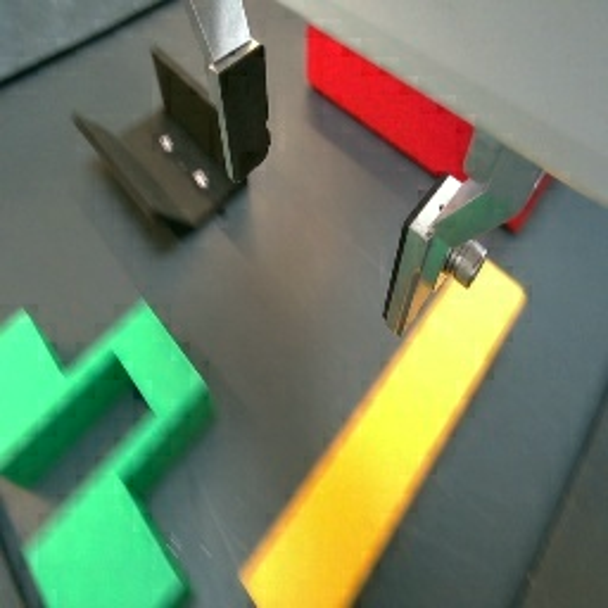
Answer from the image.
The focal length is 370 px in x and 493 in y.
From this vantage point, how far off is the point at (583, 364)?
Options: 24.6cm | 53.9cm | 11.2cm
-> 24.6cm
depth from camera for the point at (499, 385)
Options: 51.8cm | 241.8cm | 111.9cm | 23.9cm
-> 23.9cm
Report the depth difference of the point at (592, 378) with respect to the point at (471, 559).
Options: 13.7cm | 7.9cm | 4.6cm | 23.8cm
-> 4.6cm
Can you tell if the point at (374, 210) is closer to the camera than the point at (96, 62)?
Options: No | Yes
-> Yes
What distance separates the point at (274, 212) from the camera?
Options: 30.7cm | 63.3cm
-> 30.7cm
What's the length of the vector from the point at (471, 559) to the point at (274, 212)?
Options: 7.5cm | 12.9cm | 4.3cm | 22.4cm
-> 22.4cm
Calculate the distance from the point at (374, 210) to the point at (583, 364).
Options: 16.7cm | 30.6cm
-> 16.7cm
